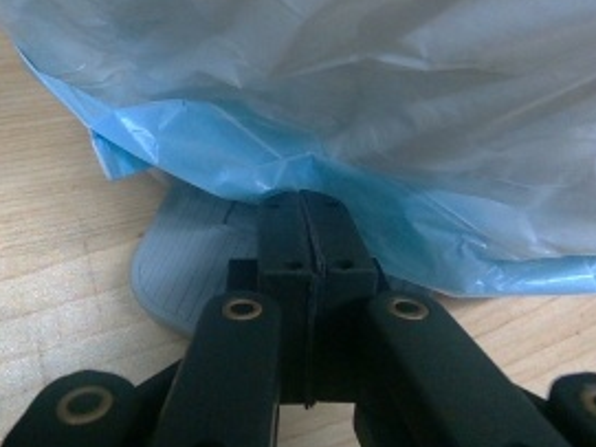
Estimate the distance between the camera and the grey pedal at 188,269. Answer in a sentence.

By my estimate, the grey pedal at 188,269 is 10.7 cm from the camera.

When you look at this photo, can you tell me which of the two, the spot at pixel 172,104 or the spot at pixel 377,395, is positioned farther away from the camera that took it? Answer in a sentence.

Comparing the spot at pixel 377,395 and the spot at pixel 172,104, the more distant object is the spot at pixel 172,104.

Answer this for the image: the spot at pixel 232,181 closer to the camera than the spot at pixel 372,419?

No

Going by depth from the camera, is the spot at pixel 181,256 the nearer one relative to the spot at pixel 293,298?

No

